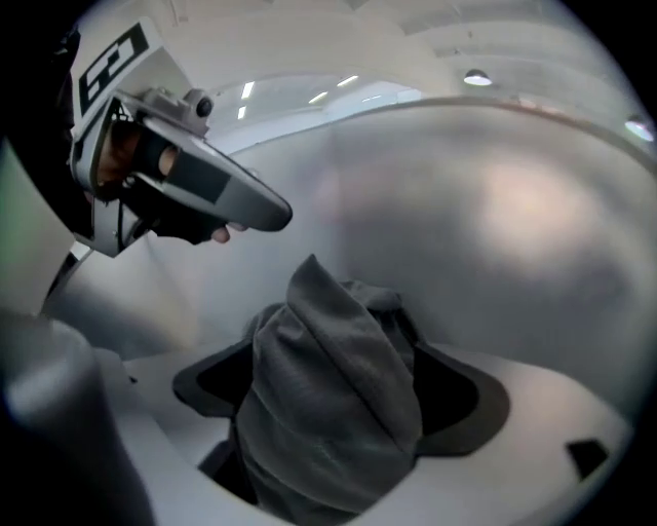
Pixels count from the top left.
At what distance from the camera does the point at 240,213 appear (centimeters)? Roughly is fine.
8 centimeters
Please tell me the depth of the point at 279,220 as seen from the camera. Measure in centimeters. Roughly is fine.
9 centimeters
